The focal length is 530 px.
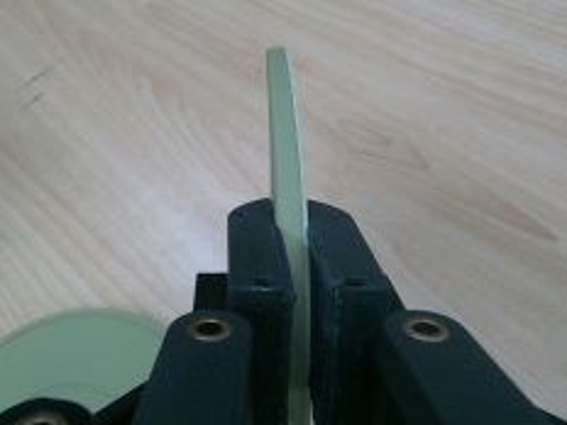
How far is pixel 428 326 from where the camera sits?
0.073 metres

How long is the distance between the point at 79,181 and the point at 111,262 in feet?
0.214

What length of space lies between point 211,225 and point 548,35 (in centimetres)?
23.7

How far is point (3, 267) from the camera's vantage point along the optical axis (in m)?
0.296

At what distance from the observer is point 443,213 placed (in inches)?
11.06

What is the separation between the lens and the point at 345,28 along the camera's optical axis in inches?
14.33

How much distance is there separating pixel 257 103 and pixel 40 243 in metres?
0.158

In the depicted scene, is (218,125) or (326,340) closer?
(326,340)

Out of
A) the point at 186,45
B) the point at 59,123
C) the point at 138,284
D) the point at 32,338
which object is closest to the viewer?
the point at 32,338

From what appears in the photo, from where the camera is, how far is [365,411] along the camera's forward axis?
0.079m

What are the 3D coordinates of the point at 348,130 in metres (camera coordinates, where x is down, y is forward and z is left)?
(-0.048, 0.318, -0.037)

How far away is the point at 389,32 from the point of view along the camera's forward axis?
0.357 meters

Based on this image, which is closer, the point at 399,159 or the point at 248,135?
the point at 399,159

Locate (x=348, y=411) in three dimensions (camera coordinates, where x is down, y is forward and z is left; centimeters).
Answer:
(2.9, 7.9, -0.9)

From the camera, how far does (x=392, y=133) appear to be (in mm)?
313

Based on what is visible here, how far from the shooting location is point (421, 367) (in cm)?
6.4

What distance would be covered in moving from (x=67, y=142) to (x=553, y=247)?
0.289m

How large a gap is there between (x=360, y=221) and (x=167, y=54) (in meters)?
0.192

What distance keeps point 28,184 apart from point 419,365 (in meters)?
0.320

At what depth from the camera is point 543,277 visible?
0.846 feet

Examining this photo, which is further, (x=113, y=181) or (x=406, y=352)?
(x=113, y=181)

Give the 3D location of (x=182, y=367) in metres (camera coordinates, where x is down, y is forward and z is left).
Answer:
(0.018, 0.062, 0.012)

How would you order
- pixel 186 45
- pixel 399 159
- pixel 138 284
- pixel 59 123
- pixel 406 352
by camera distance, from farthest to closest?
pixel 186 45 > pixel 59 123 > pixel 399 159 > pixel 138 284 > pixel 406 352
